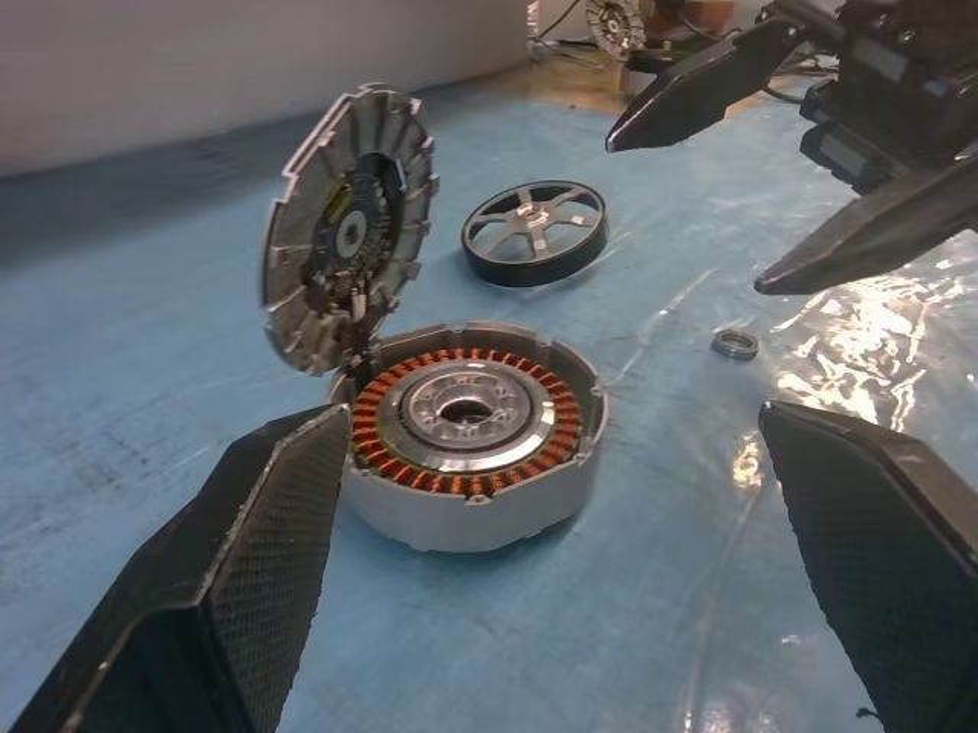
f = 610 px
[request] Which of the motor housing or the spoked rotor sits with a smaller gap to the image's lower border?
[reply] The motor housing.
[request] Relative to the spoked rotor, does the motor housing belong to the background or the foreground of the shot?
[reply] The foreground.
